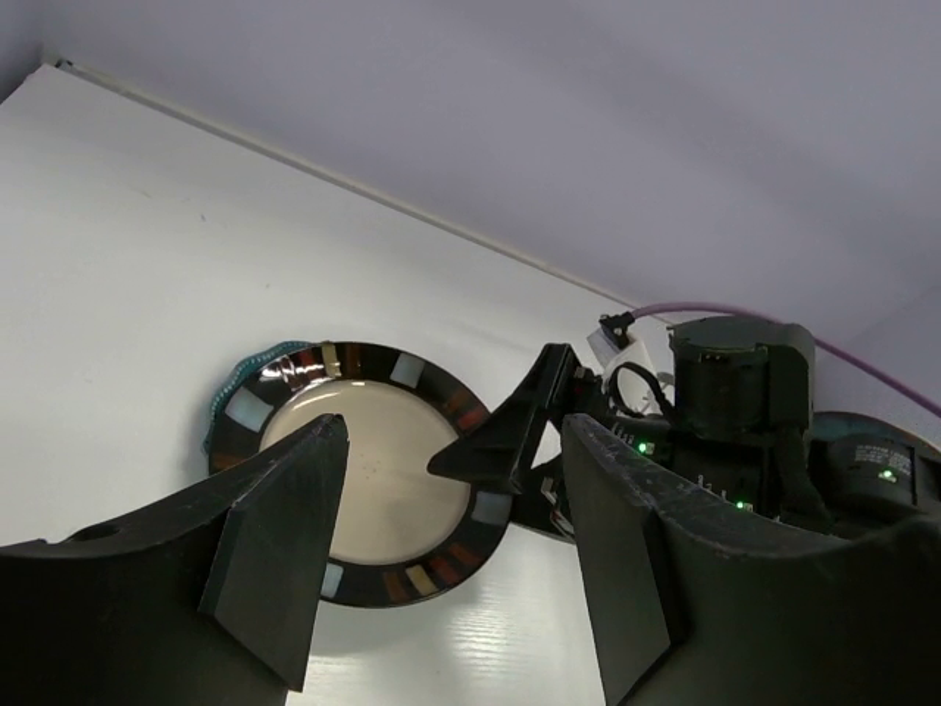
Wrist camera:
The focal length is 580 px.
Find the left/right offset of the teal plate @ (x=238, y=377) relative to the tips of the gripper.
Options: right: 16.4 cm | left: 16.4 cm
left: 16.4 cm
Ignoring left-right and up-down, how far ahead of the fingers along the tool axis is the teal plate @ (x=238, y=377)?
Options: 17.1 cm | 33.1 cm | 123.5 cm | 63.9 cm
17.1 cm
